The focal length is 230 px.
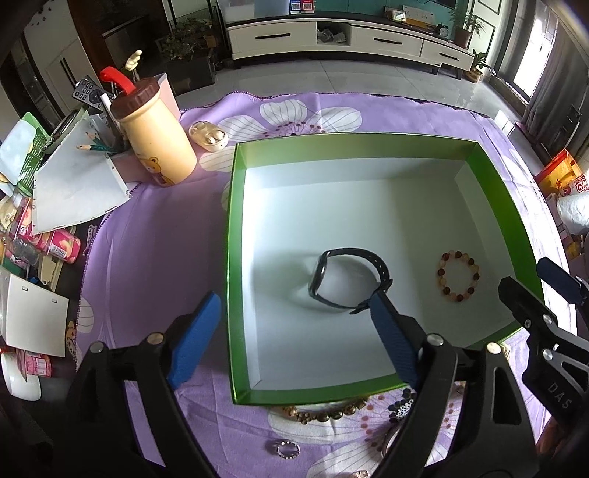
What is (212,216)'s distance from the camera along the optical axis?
0.24 metres

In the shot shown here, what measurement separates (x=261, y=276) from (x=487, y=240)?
0.26 m

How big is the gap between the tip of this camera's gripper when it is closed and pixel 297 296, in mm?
71

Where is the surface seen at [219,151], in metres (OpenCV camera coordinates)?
(-0.104, -0.114, 0.290)

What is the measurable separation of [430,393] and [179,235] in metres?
0.26

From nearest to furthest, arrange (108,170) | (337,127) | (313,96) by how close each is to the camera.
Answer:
(108,170)
(337,127)
(313,96)

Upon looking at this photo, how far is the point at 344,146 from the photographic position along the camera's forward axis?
201mm

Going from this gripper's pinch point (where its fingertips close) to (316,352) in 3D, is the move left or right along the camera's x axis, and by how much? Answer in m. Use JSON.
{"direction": "right", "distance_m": 0.020}

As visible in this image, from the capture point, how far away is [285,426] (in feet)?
0.48

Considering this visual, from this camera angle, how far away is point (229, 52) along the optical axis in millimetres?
1204

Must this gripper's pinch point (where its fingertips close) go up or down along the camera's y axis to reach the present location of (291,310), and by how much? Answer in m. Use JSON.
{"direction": "down", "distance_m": 0.034}

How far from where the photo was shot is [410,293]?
0.19 m

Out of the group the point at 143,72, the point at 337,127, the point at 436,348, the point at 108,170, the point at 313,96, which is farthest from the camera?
the point at 143,72

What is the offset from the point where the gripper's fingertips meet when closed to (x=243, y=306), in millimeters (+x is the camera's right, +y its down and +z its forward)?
(-39, 21, 33)

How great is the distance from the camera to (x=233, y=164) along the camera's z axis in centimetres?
17.6

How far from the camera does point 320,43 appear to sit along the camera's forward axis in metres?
1.18

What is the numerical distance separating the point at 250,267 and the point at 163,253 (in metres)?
0.11

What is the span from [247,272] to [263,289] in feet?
0.07

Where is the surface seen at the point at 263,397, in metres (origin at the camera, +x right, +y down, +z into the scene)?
(-0.019, 0.098, 0.108)

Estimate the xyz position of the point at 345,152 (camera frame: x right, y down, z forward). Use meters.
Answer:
(0.050, -0.079, 0.209)

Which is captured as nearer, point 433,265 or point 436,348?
point 436,348

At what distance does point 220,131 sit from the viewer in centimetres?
28.4

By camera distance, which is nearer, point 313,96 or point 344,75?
point 313,96

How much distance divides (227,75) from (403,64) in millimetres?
1384

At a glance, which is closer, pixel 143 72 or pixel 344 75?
pixel 344 75

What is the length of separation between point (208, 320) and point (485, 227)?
0.29 m

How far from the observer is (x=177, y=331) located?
0.07 meters
